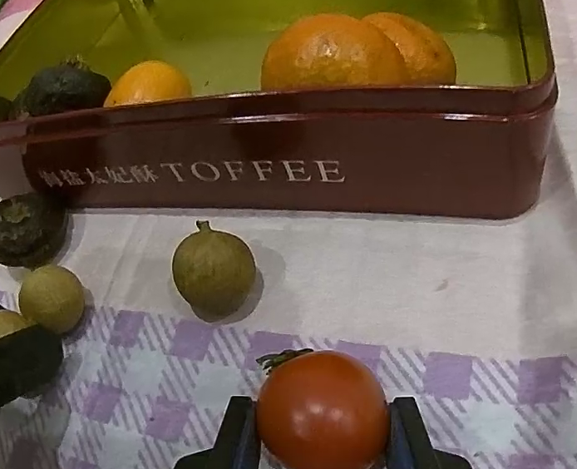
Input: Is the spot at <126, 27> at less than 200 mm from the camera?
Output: no
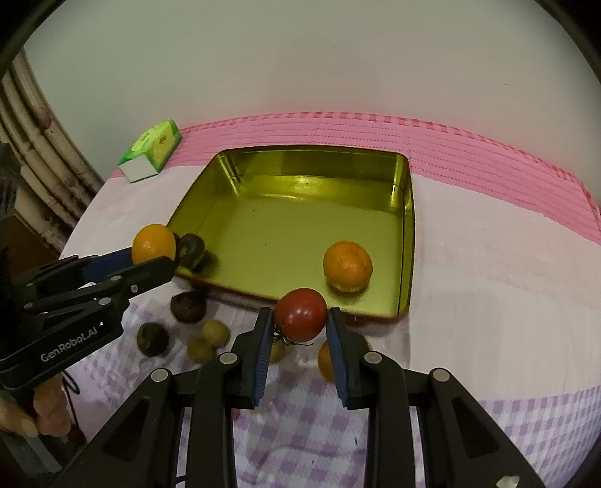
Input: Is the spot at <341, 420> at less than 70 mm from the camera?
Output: no
